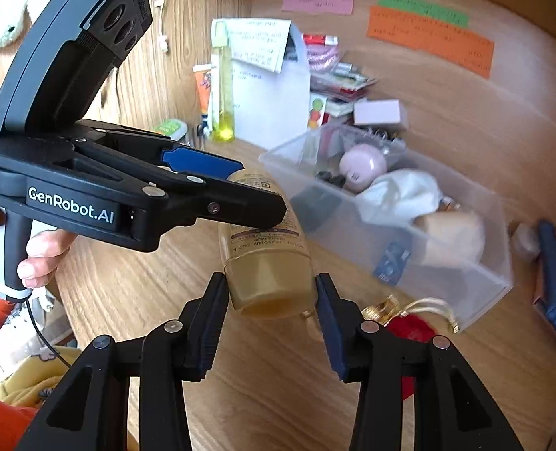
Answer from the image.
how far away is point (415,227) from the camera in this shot 16.6 centimeters
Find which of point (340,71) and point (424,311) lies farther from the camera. point (340,71)
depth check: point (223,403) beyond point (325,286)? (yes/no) yes
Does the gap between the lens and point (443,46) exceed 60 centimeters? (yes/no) no
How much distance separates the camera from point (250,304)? 10.1 centimeters
